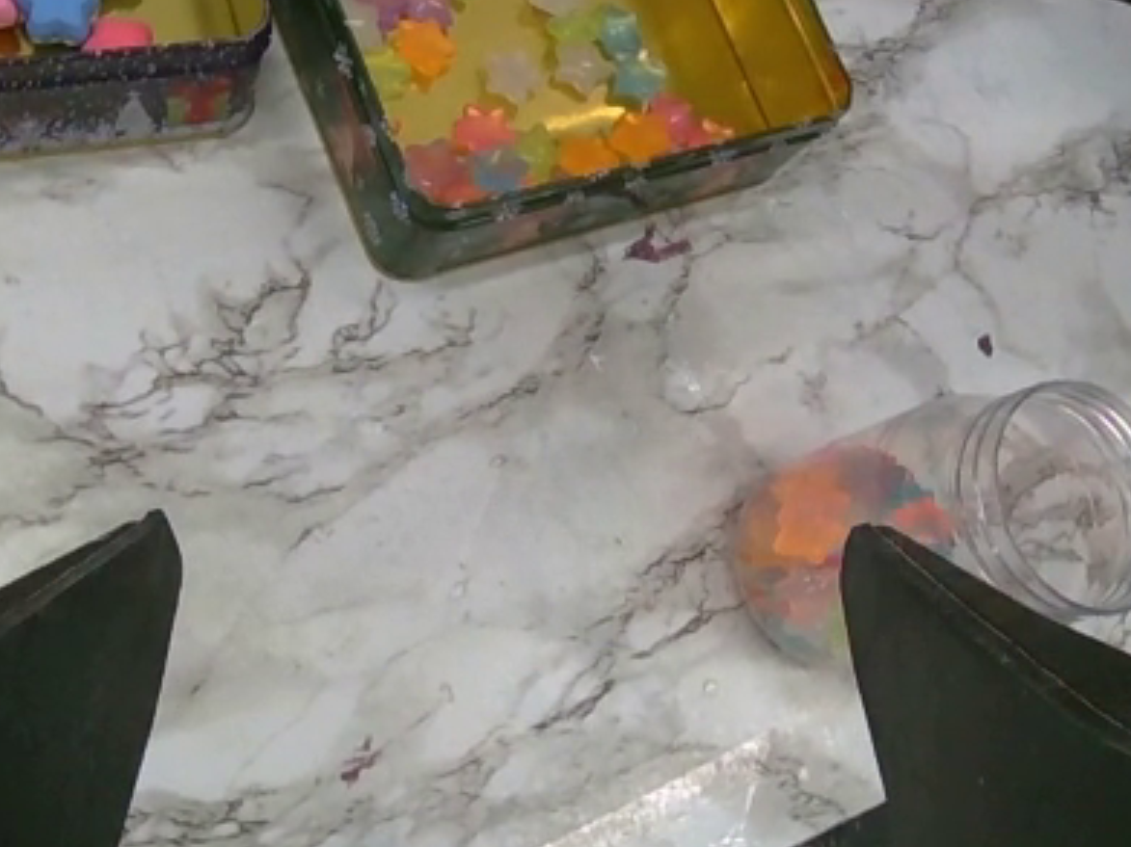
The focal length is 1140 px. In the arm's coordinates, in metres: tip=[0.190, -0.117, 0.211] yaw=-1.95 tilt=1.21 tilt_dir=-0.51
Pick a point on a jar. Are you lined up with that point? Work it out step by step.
Jar: at (1042, 487)
Going straight down, the gripper lands at: (299, 675)
Offset right in the picture ~ 0.166 m
Offset up in the picture ~ 0.042 m
Picture right, in the arm's axes = (cos(yaw), sin(yaw)) = (cos(-1.95), sin(-1.95)) = (-0.370, -0.929)
Picture up, in the arm's axes = (-sin(yaw), cos(yaw)) = (0.929, -0.370)
Move = offset right * picture right + offset up * picture up = 0.166 * (-0.370, -0.929) + 0.042 * (0.929, -0.370) = (-0.022, -0.170) m
Target = tip + move = (0.190, -0.117) + (-0.022, -0.170) = (0.168, -0.287) m
Distance to move = sqrt((-0.022)**2 + (-0.170)**2) = 0.171 m
Lined up (within 0.02 m)? 0.171 >= 0.02, so no
